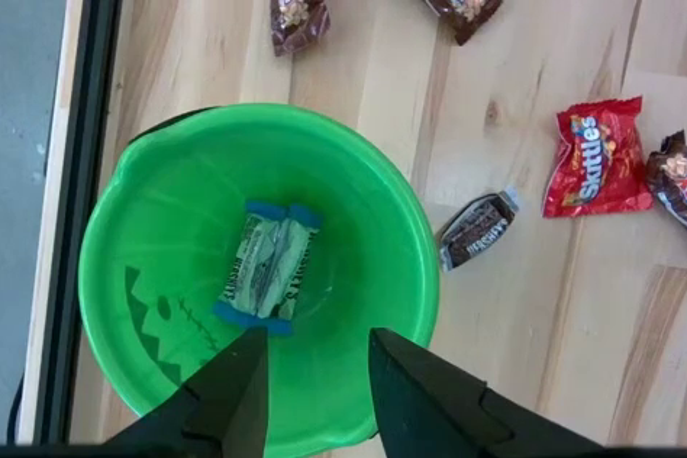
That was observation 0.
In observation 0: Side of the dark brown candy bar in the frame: right.
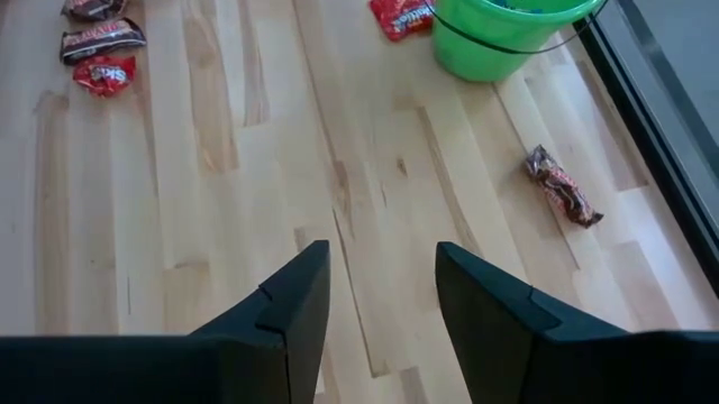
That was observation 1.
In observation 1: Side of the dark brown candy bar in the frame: right.
